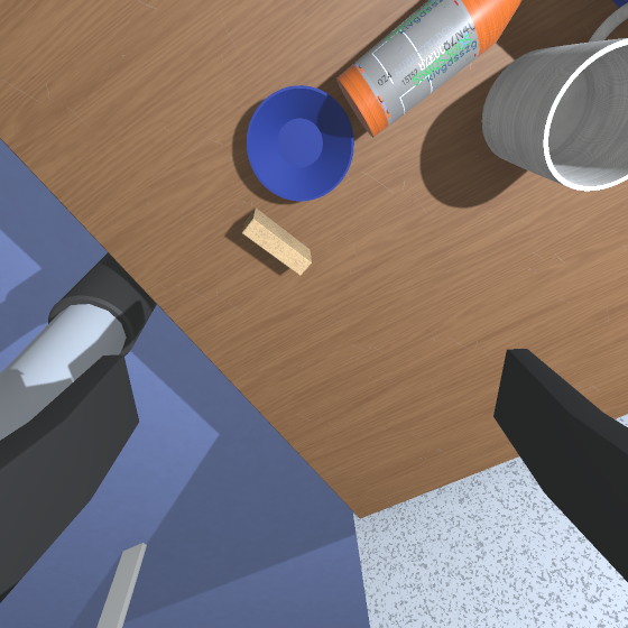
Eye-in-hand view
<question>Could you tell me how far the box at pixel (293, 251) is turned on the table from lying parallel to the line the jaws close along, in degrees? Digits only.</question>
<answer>41</answer>
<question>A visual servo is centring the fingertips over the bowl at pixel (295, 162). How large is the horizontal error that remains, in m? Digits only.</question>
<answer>0.02</answer>
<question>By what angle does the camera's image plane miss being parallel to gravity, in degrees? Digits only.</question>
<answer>59</answer>
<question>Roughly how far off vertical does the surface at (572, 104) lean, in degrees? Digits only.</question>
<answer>90</answer>
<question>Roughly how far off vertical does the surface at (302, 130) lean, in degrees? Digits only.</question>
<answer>90</answer>
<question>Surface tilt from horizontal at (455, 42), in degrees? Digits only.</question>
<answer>8</answer>
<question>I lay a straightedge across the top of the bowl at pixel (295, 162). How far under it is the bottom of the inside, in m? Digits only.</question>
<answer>0.02</answer>
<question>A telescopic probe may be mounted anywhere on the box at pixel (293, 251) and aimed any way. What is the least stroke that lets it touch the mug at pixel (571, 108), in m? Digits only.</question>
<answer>0.20</answer>
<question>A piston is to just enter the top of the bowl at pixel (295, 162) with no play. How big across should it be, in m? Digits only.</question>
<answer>0.09</answer>
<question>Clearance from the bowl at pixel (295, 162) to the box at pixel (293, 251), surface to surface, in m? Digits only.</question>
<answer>0.03</answer>
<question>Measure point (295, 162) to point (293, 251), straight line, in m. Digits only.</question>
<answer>0.08</answer>
